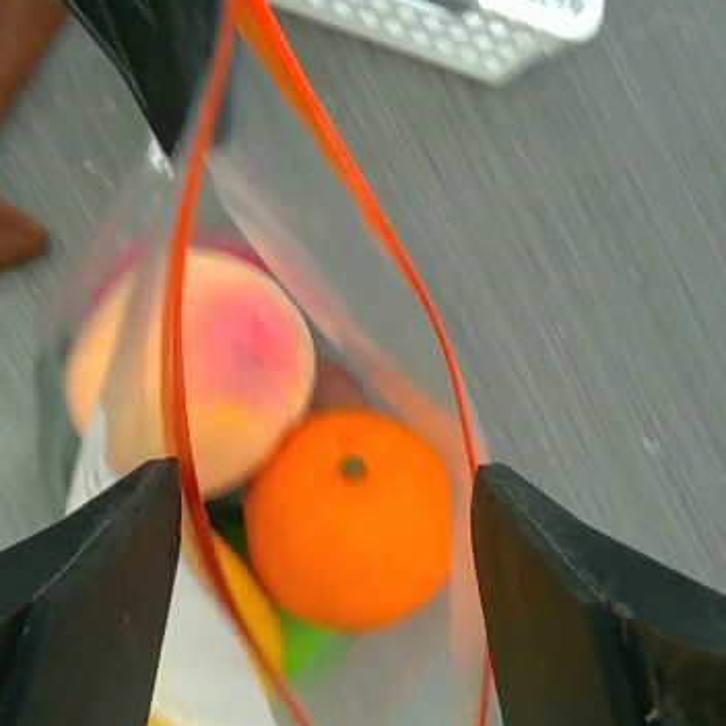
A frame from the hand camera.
The food near x=349, y=510 appears at a camera distance of 259 mm.
The physical width of the food near x=349, y=510 comes out to 68 mm.
